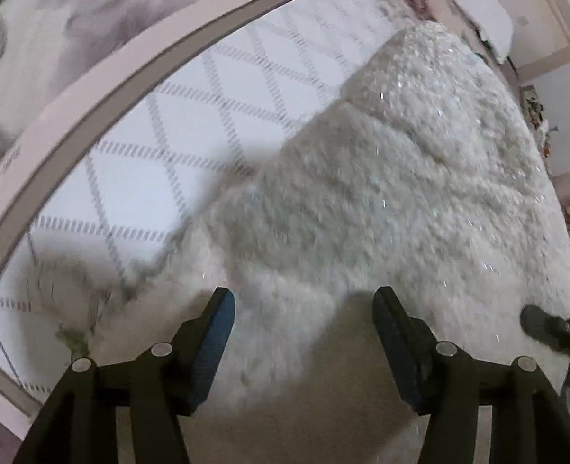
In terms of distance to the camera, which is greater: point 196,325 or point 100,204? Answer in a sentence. Out of point 196,325 and point 100,204, the one further from the camera is point 100,204.
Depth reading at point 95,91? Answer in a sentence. The estimated depth of point 95,91 from the camera is 7.1 in.
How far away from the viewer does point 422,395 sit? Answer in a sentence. From the viewpoint of this photo, point 422,395 is 2.4 in away.
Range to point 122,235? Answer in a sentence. From the viewpoint of this photo, point 122,235 is 7.3 in away.
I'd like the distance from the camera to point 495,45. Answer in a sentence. As far as I can tell, point 495,45 is 33.6 in from the camera.
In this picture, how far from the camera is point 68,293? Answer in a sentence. The depth of point 68,293 is 6.2 in.
